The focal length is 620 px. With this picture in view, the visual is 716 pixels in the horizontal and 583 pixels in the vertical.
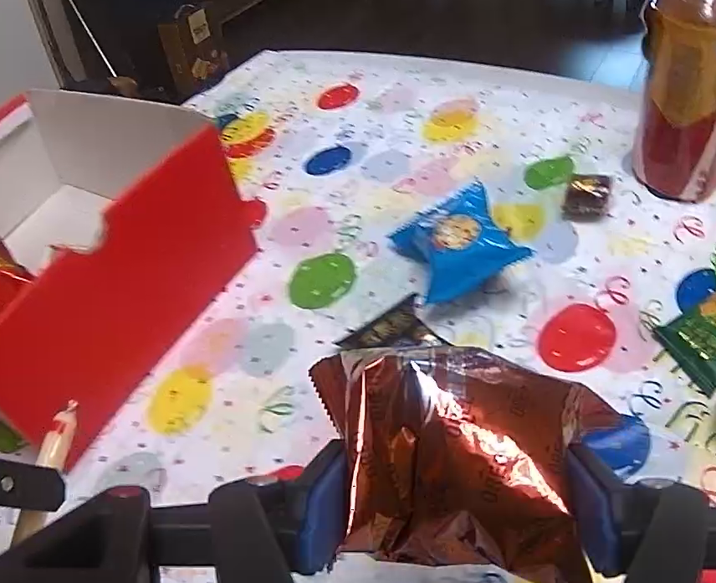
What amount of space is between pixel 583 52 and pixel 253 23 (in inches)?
61.48

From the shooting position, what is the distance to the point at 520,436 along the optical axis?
0.418 ft

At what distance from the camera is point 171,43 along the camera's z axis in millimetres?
2187

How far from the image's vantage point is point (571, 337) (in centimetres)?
33.8

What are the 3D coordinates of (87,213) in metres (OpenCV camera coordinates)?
(-0.244, -0.069, 0.520)

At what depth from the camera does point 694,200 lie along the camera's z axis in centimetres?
39.6

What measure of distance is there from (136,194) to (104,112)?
6.27 inches

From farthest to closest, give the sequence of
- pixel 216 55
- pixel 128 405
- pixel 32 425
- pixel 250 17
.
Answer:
pixel 250 17 > pixel 216 55 > pixel 128 405 > pixel 32 425

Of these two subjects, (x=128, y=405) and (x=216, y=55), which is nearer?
(x=128, y=405)

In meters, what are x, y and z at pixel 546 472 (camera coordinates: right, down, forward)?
(0.038, 0.038, 0.122)

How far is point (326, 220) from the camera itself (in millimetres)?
448

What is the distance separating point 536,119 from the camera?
1.637 ft

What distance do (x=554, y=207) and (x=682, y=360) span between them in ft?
0.497

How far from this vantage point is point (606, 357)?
323 millimetres

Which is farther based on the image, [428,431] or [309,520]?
[428,431]

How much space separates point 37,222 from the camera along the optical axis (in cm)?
53.2

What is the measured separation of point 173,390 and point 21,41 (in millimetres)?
1898

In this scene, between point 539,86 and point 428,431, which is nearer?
point 428,431

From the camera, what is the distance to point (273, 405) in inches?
13.50

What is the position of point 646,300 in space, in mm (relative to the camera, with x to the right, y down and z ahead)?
(171, 5, 345)

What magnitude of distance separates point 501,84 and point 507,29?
6.785ft

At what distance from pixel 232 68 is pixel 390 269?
231.2 cm

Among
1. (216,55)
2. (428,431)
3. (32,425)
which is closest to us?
(428,431)
